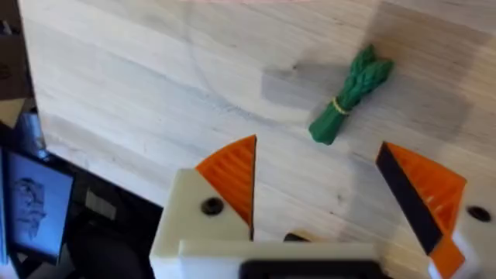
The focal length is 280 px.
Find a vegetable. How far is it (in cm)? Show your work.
Location: (350, 94)
Endpoints: (314, 140), (378, 59)
Apparent span = √((378 - 314)² + (140 - 59)²) = 103 px
True span ≈ 9.1 cm
Distance = focal length · true span / apparent span = 280 · 9.1 / 103 = 24.7 cm
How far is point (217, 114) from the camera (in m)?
0.341
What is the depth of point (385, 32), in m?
0.240
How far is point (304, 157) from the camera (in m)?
0.326
